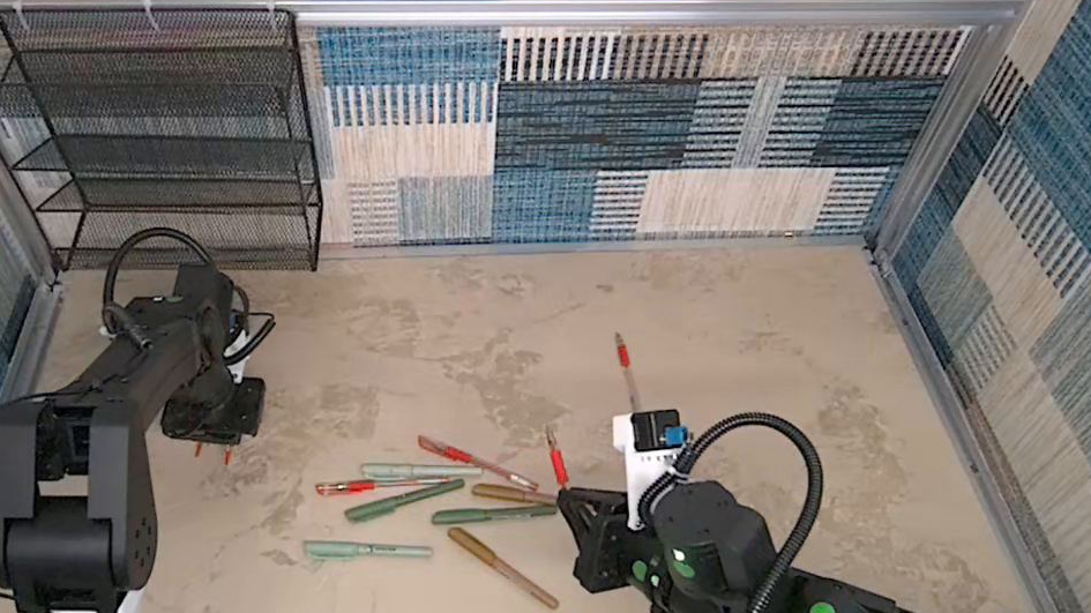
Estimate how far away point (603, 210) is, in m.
1.231
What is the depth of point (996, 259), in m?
1.030
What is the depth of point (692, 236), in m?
1.261
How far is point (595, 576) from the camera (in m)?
0.685
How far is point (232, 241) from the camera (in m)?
1.240
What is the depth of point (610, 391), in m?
1.076
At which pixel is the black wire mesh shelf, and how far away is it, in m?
(139, 139), 1.111 m
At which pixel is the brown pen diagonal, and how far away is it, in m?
(493, 560), 0.928 m
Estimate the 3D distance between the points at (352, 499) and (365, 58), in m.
0.518
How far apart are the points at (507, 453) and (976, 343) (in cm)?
59.5
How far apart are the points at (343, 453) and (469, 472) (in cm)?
15.1
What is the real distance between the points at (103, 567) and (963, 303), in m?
1.043
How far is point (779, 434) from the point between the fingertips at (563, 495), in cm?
20.9
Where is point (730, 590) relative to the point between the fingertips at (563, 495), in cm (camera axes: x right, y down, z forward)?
8.2, 2.7, -19.9
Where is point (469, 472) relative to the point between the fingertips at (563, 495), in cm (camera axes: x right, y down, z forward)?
-7.6, 1.4, 21.9
